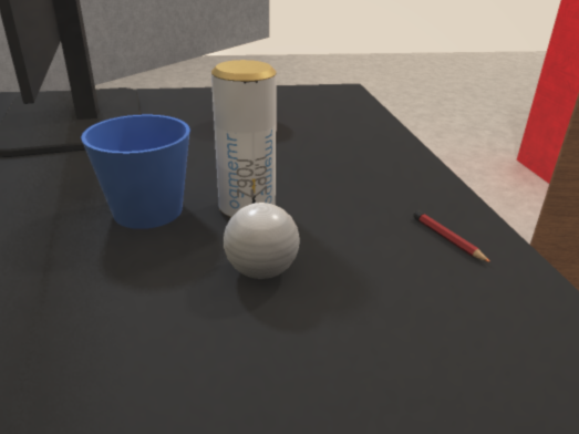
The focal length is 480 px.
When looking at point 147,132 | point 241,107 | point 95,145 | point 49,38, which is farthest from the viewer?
point 49,38

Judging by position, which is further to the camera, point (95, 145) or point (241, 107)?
point (95, 145)

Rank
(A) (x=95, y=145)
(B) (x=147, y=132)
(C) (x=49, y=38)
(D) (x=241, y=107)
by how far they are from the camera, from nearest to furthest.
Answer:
(D) (x=241, y=107), (A) (x=95, y=145), (B) (x=147, y=132), (C) (x=49, y=38)

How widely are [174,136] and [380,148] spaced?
263 mm

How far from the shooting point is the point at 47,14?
0.510 metres

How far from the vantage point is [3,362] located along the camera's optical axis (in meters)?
0.298

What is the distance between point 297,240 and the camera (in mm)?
356

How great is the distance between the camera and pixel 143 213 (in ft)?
1.367

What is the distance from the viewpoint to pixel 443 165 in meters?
0.556

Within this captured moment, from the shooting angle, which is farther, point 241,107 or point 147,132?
point 147,132

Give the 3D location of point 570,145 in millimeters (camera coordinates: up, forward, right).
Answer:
(203, 1365, 801)

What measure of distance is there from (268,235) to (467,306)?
15.3cm

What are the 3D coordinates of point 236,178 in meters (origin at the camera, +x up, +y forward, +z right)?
(0.033, 0.417, -0.046)

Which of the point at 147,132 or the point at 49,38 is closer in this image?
the point at 147,132

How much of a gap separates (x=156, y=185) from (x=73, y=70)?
291 millimetres

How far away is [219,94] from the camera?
1.263 feet

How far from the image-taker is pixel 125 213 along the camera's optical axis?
41.8 cm

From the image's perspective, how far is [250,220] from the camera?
34.2 centimetres

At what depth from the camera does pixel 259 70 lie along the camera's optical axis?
0.384m

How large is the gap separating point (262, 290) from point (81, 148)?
1.086 feet

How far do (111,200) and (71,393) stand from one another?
0.180m

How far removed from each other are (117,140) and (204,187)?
3.78 inches

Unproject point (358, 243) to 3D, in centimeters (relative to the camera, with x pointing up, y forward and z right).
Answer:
(-2.2, 41.6, 5.9)
